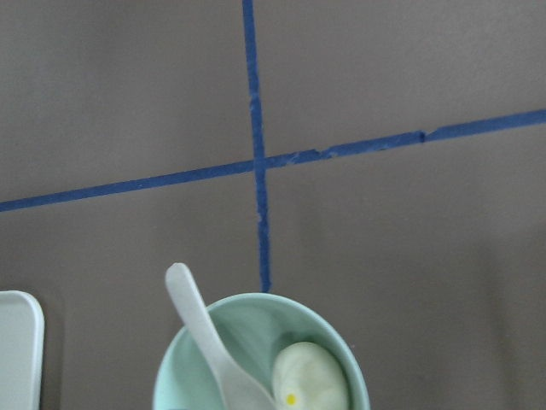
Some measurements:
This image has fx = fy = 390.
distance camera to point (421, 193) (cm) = 28.8
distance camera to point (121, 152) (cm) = 37.3
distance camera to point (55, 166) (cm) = 39.4
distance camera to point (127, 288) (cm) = 34.4
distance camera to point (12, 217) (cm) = 39.9
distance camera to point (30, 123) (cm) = 41.6
